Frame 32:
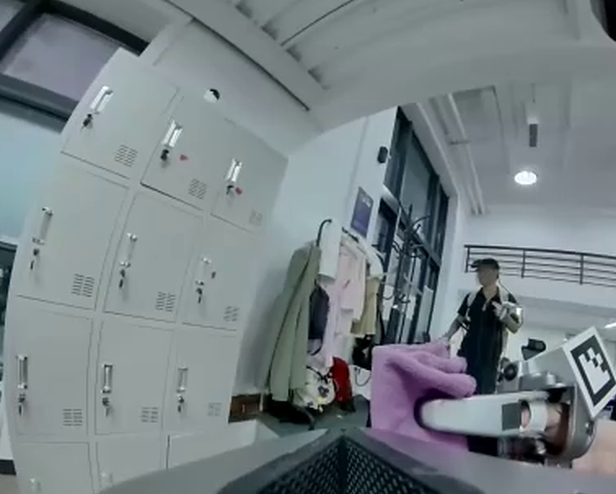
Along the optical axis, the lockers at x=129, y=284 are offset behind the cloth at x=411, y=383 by 65.0 cm.
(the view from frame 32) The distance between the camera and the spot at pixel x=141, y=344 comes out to 78.3 cm.
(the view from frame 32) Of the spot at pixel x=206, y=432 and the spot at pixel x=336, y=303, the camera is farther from the spot at pixel x=336, y=303.
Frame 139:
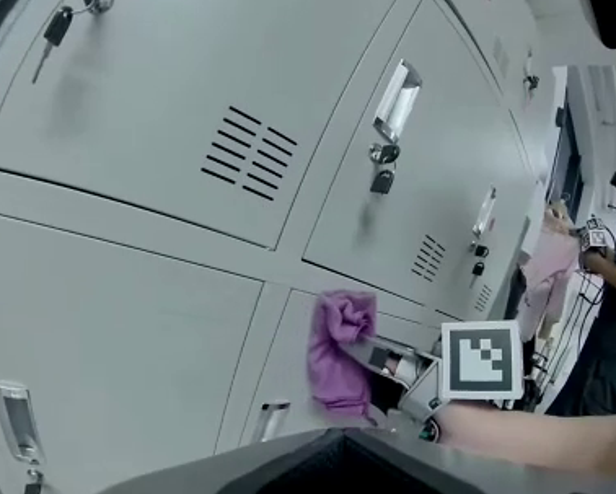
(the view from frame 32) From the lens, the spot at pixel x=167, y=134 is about 90.1 cm away.
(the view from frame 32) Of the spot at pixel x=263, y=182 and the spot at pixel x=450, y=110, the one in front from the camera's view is the spot at pixel x=263, y=182.
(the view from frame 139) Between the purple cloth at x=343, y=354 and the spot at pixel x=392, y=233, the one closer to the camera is the purple cloth at x=343, y=354.
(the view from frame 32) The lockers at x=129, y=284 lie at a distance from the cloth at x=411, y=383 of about 95.5 cm.
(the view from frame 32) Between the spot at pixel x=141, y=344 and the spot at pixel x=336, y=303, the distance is 125.5 cm.
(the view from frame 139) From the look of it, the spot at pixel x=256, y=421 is 25.9 cm from the camera.
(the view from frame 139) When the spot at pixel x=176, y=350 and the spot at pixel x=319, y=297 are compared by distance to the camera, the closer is the spot at pixel x=176, y=350.
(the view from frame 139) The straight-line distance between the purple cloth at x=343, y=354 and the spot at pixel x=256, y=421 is 14.3 cm.
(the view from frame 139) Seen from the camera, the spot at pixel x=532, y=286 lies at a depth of 98.1 cm.
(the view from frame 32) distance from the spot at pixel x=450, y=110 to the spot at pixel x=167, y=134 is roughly 485.8 cm
